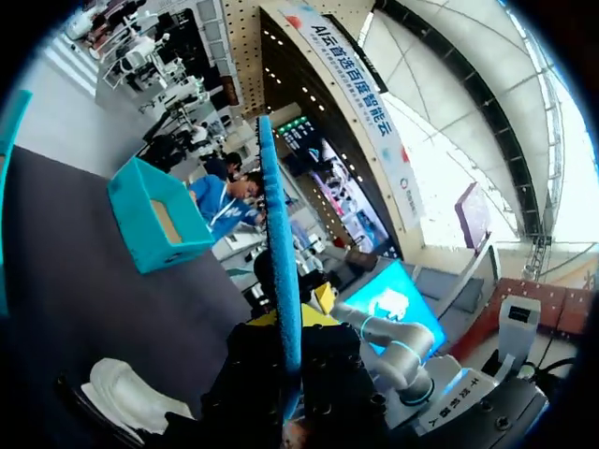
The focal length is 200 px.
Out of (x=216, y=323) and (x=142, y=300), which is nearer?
(x=142, y=300)

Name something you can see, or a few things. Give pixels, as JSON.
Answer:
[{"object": "insole", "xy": [279, 263]}]

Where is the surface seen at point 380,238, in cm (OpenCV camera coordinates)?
(292.1, 34.5, 657.0)

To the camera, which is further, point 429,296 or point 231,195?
point 429,296

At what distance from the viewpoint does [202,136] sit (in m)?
4.47

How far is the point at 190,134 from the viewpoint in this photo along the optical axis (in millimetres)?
4421

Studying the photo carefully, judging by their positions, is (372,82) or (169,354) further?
(372,82)

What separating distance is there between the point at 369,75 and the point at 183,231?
278.12 inches

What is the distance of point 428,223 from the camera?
18.763 feet

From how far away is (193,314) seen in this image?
0.52 meters

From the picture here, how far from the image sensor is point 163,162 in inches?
48.57

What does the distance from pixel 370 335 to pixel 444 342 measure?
1656 millimetres

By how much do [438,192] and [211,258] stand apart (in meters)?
6.32

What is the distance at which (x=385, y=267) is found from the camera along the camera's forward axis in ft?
5.12

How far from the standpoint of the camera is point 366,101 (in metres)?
5.16

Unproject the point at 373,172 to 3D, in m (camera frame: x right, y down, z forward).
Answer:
(2.309, -1.718, 5.527)

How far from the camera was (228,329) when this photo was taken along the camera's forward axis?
654mm

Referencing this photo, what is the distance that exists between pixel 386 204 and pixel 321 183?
95.54 inches
